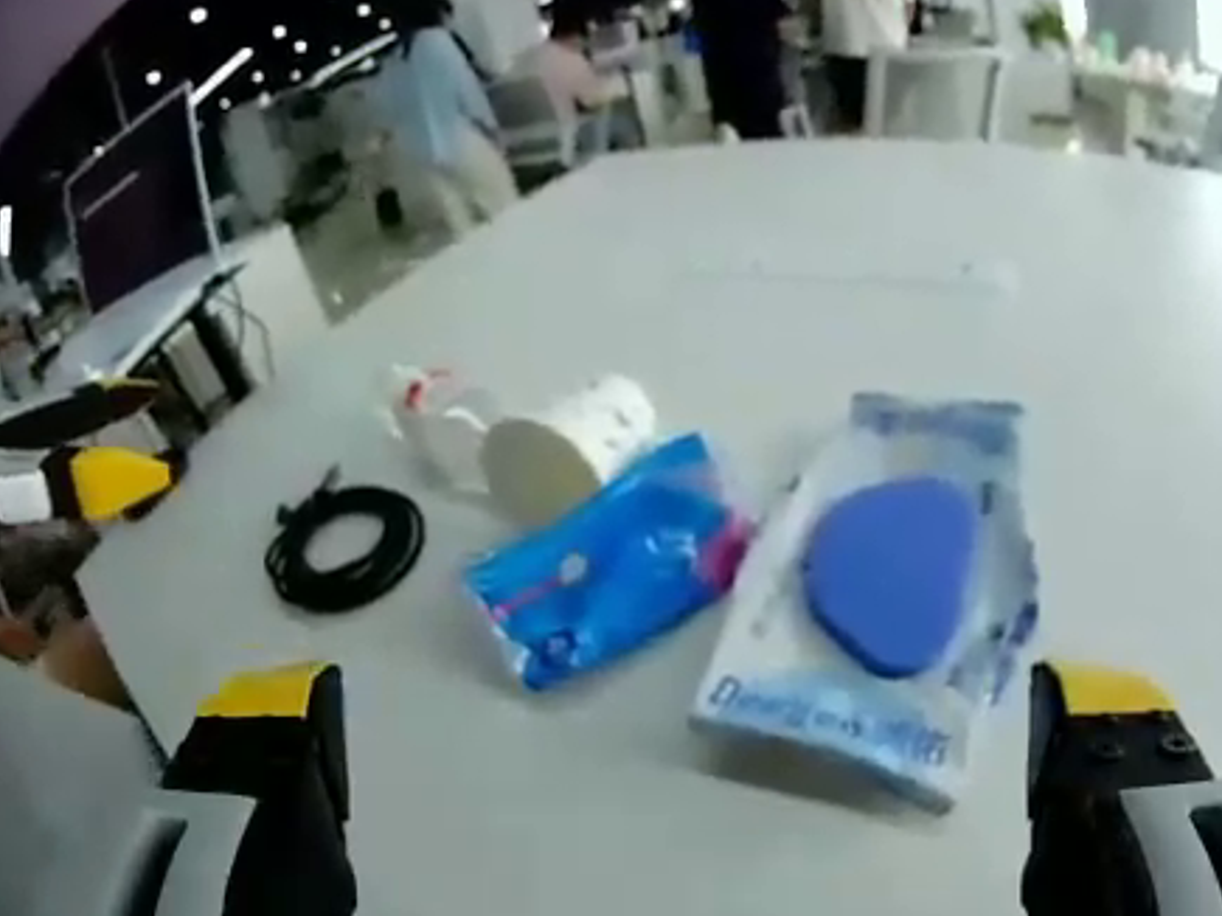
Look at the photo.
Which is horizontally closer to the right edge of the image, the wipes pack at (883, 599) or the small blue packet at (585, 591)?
The wipes pack.

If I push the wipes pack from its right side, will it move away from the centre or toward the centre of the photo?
Toward the centre.

